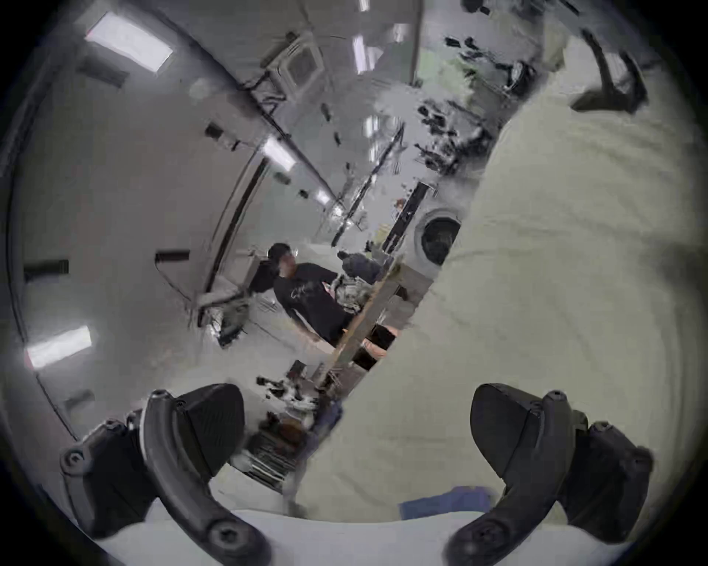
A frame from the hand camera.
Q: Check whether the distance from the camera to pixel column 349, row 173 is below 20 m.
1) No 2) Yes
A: 2)
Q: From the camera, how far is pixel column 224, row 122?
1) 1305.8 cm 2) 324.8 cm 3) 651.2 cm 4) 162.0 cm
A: 2)
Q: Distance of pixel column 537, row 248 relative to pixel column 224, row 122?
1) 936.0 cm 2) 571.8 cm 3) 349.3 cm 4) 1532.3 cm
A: 2)
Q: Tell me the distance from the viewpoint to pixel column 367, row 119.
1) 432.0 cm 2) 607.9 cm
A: 2)
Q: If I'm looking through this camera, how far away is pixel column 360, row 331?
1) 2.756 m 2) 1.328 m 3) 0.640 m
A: 2)
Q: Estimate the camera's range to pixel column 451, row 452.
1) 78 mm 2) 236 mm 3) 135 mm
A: 2)
